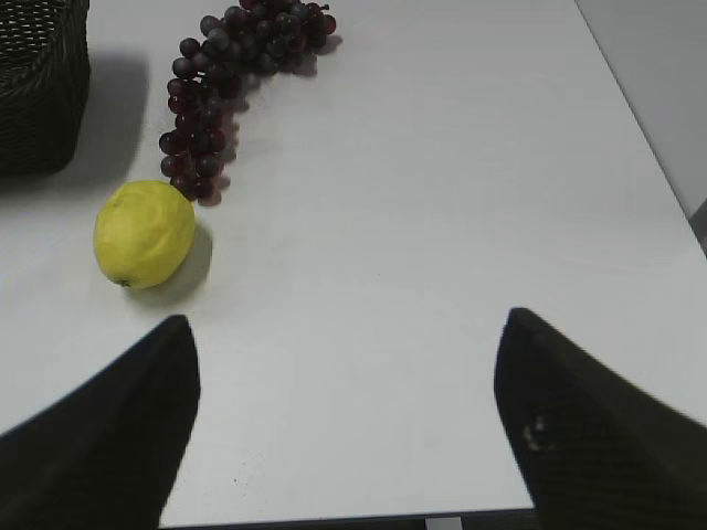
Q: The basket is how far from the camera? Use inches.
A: 14.9 inches
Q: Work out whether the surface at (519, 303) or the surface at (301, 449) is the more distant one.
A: the surface at (519, 303)
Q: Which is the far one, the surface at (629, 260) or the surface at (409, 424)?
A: the surface at (629, 260)
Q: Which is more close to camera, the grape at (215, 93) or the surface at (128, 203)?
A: the surface at (128, 203)
